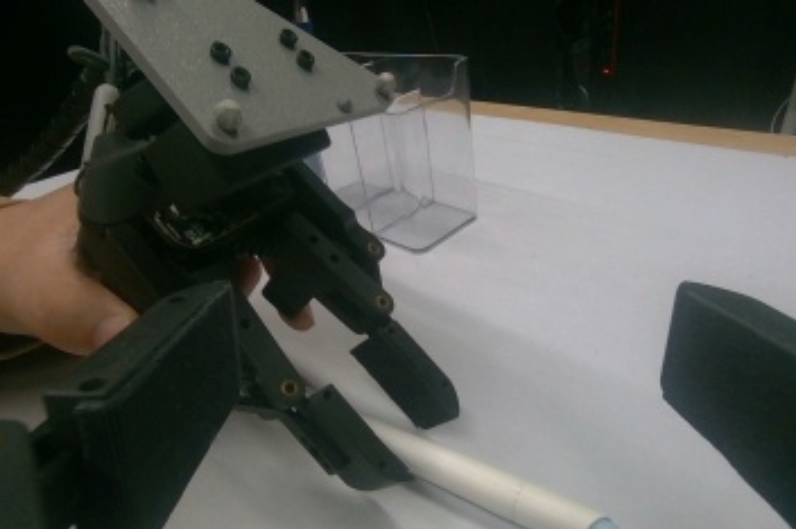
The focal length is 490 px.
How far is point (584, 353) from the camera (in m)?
0.21
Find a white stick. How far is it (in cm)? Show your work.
Location: (557, 518)
Endpoints: (480, 504), (495, 469)
Size in the image = sqrt((495 - 480)^2 + (504 - 469)^2) = 38 px
True size: about 1.2 cm
Depth = focal length * true size / size in the image = 490 * 1.2 / 38 = 15.5 cm
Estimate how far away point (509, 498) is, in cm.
15.0
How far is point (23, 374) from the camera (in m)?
0.26
